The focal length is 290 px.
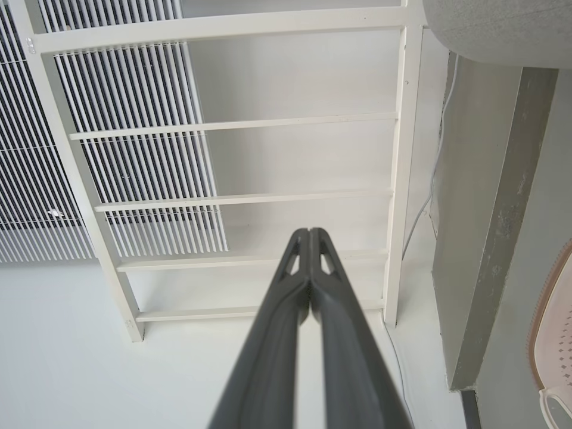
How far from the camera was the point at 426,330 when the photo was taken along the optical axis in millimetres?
901

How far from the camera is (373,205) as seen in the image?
2.917 ft

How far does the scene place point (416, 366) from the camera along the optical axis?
86.9 cm

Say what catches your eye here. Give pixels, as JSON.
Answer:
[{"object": "basket", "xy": [566, 310]}]

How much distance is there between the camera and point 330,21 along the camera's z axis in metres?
0.599
